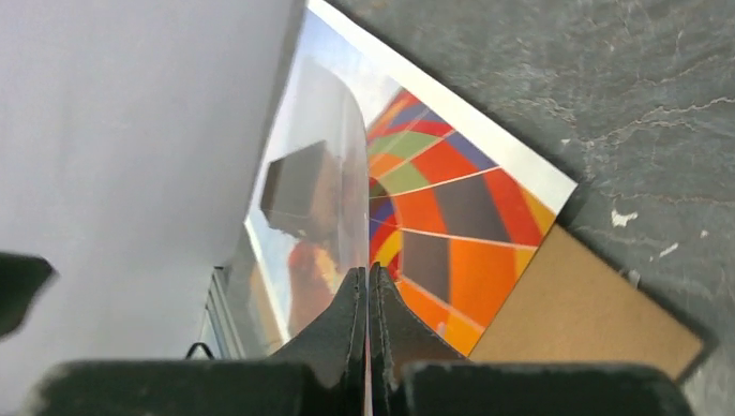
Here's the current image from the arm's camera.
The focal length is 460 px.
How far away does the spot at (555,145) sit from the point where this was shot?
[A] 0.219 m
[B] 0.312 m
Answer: A
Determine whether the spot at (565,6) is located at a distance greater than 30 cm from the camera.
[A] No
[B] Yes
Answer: A
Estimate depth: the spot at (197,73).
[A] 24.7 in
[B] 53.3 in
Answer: A
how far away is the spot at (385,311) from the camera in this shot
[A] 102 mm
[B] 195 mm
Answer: A
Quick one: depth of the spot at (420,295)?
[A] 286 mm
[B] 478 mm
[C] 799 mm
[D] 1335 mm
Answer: A
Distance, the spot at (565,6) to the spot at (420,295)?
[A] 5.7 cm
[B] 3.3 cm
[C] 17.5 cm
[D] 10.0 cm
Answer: C
